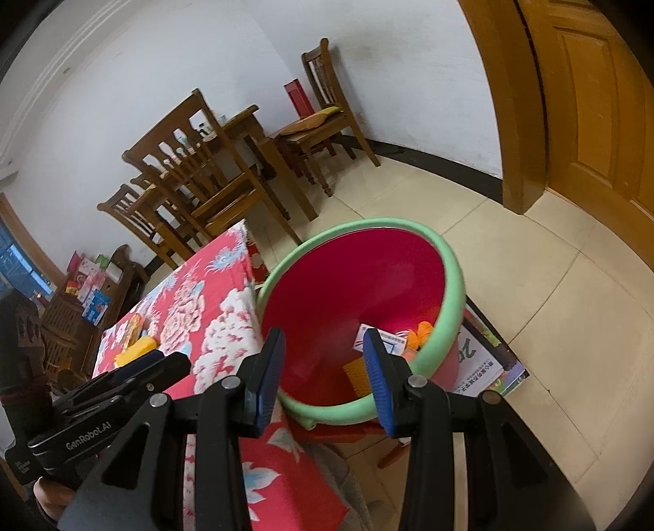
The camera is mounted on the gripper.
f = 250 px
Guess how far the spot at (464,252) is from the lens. 83.6 centimetres
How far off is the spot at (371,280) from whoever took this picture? 38.5 centimetres
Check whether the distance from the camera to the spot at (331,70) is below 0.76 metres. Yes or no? no
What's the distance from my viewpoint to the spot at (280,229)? 158.2 centimetres
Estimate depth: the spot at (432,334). 16.9 centimetres
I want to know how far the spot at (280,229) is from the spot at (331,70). 106.5 centimetres
